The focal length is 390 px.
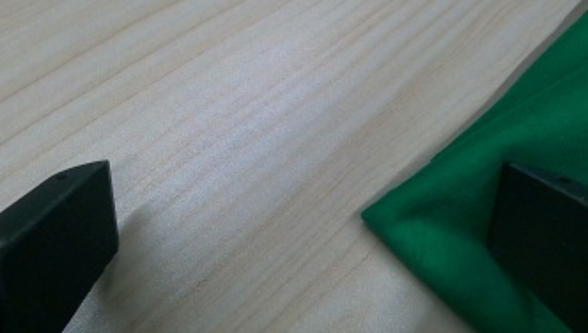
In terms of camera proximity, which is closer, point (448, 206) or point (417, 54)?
point (448, 206)

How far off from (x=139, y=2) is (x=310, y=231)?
100mm

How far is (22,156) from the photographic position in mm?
102

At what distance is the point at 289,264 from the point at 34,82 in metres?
0.10

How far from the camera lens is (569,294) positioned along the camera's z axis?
0.07 m

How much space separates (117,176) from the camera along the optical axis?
102 mm

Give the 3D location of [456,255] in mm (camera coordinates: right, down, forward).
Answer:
(36, 20, 90)

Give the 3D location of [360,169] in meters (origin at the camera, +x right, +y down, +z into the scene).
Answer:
(0.018, 0.001, 0.110)

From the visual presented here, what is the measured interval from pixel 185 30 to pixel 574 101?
0.12 m

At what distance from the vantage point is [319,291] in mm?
95

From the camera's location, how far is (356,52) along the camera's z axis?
0.419 feet

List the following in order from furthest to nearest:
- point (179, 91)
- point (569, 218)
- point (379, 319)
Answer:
point (179, 91)
point (379, 319)
point (569, 218)

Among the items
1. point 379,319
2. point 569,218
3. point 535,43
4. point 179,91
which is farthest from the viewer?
point 535,43

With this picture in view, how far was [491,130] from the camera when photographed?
0.335 ft

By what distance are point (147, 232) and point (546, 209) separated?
8.8 centimetres

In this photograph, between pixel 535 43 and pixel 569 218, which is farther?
pixel 535 43

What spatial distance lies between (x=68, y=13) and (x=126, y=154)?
2.45 inches

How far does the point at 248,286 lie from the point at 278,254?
0.01 meters

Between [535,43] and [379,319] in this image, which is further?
[535,43]

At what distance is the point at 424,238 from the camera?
91 millimetres

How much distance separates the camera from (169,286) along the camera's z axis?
9.2cm

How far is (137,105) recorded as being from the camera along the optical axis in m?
0.11

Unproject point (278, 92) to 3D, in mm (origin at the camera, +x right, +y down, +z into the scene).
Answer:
(-5, -23, 118)
